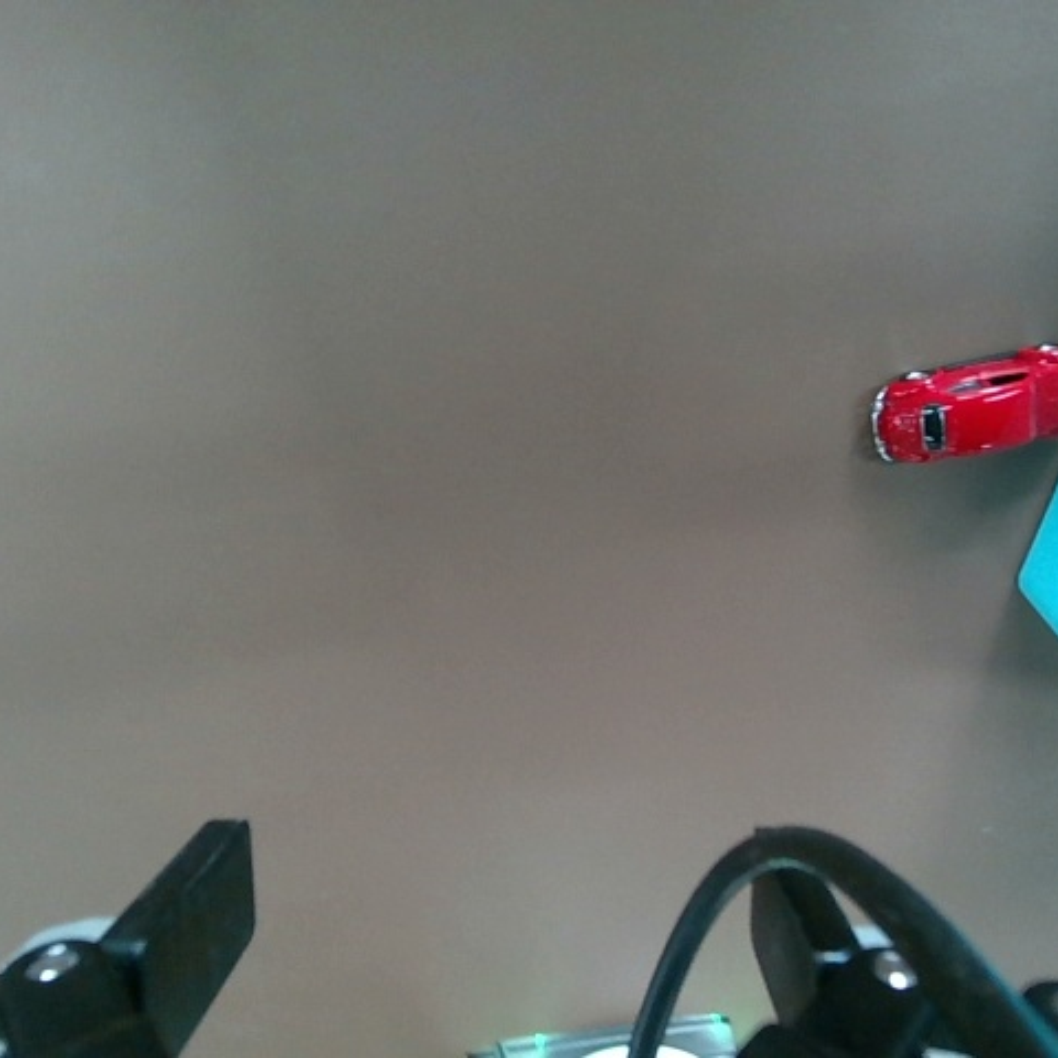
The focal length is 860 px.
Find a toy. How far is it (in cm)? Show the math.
Location: (1003, 402)
Endpoints: (974, 362), (992, 451)
Apparent size = sqrt((992 - 974)^2 + (451 - 362)^2) = 91 px
Physical size ≈ 4.2 cm
Distance = focal length * physical size / apparent size = 860 * 4.2 / 91 = 39.7 cm
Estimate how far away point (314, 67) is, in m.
0.354
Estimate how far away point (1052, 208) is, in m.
0.394
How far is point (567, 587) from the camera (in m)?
0.446
